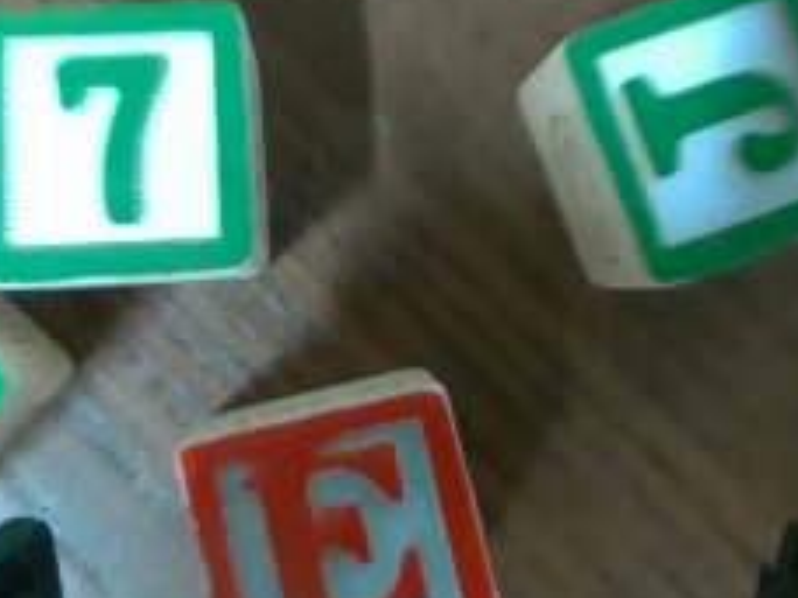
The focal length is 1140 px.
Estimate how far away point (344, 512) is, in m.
0.120
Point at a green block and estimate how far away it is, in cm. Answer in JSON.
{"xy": [687, 103], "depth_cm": 12.8}
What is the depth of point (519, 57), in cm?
15.7
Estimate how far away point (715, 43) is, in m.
0.129
